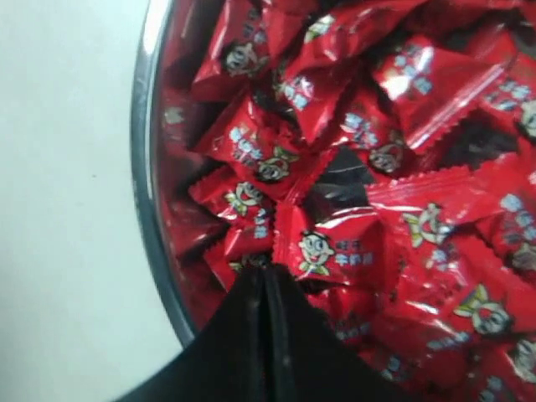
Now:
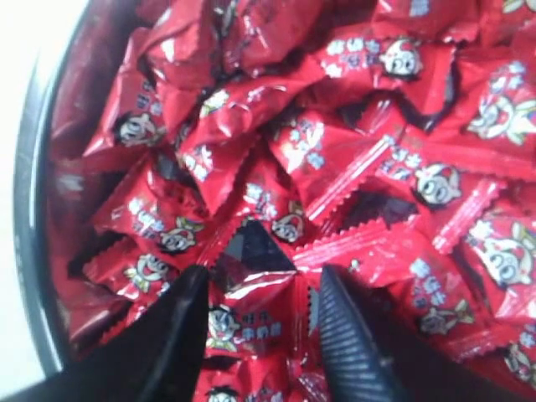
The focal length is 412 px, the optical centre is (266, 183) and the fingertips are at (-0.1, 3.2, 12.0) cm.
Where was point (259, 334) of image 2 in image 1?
[352, 261]
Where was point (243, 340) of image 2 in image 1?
[336, 265]
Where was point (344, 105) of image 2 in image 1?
[455, 29]
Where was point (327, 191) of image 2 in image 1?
[431, 119]
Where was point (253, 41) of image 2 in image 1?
out of view
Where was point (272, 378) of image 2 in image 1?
[361, 308]
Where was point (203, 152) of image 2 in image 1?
[303, 82]
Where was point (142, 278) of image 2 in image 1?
[241, 203]
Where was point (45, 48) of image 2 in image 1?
out of view
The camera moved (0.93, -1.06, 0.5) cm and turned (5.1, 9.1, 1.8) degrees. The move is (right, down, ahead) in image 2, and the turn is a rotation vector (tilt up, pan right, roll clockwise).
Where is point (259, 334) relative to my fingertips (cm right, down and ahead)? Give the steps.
In image 1: (352, 261)
Lens distortion: small
Without the rotation = (352, 261) rotated by (-5.1, -9.1, -1.8) degrees = (289, 296)
Shift in y = 296 - 334 = -38 px
Pixels from centre = 296 - 183 = 113 px
Depth = (focal length · move down - pixels from centre · move ahead) / shift = (412 · (-1.06) - 113 · 0.5) / (-38) = (-436.72 - 56.5) / (-38) = -493.22 / (-38) = 13.0 cm
Right of the camera = (x - centre x) · depth / focal length = (259 - 266) · 13.0 / 412 = -0.2 cm
Down from the camera = (y - centre y) · depth / focal length = (334 - 183) · 13.0 / 412 = 4.8 cm
From the fingertips = (right, down, depth) - fingertips = (-0.2, 4.8, 13.0) - (-0.1, 3.2, 12.0) = (-0.1, 1.6, 1.0) cm
Would closing now pinch that exact spot? no
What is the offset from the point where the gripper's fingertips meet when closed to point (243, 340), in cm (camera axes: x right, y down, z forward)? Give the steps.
In image 1: (336, 265)
Lens distortion: small
Without the rotation = (336, 265) rotated by (-5.1, -9.1, -1.8) degrees = (274, 301)
Shift in y = 301 - 340 = -39 px
Pixels from centre = 301 - 183 = 118 px
Depth = (focal length · move down - pixels from centre · move ahead) / shift = (412 · (-1.06) - 118 · 0.5) / (-39) = (-436.72 - 59) / (-39) = -495.72 / (-39) = 12.7 cm
Right of the camera = (x - centre x) · depth / focal length = (243 - 266) · 12.7 / 412 = -0.7 cm
Down from the camera = (y - centre y) · depth / focal length = (340 - 183) · 12.7 / 412 = 4.8 cm
From the fingertips = (right, down, depth) - fingertips = (-0.7, 4.8, 12.7) - (-0.1, 3.2, 12.0) = (-0.6, 1.6, 0.7) cm
Would closing now pinch that exact spot? maybe
